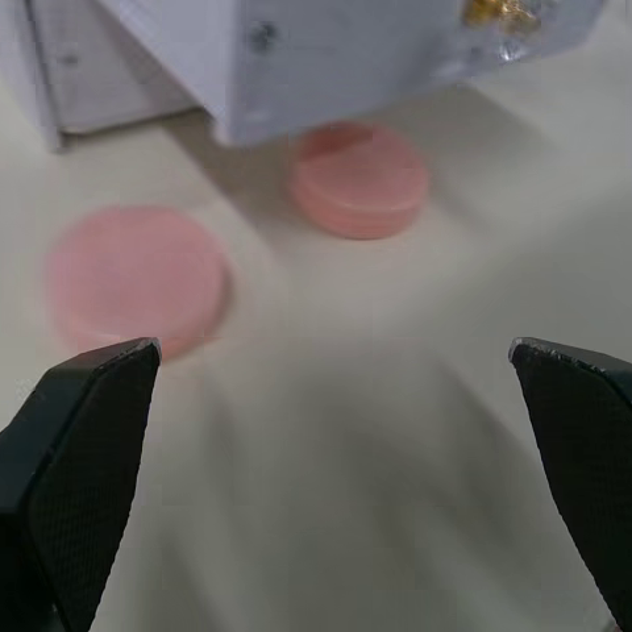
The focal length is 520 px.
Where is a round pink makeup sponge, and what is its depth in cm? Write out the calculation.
Pixel: (360, 181)
Edges: (293, 171), (427, 190)
Span in pixels = √((427 − 293)² + (190 − 171)²) = 135 px
Actual span ≈ 5.5 cm
Depth = focal length × actual span ÷ span in pixels = 520 × 5.5 ÷ 135 = 21.2 cm
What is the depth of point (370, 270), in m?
0.20
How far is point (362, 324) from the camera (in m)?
0.18
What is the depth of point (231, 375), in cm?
15.9
